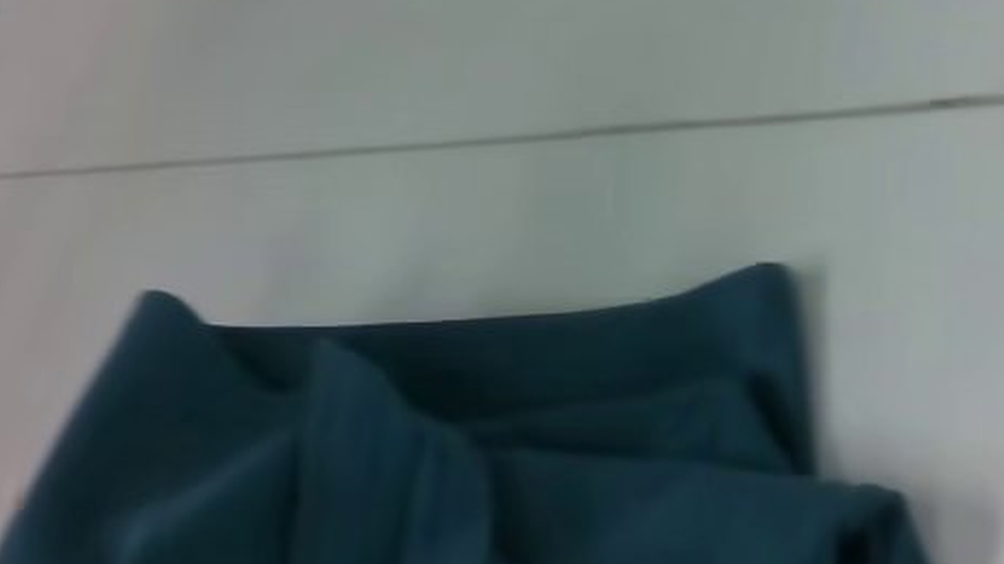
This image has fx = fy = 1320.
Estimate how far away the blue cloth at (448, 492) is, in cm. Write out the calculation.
True size: about 28.7 cm
Edges: (31, 492), (889, 492)
Size in the image = 889 - 31 = 858 px
Depth = focal length * true size / size in the image = 1320 * 28.7 / 858 = 44.2 cm
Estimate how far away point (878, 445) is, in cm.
39.8
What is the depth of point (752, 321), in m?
0.436
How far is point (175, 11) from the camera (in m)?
0.770
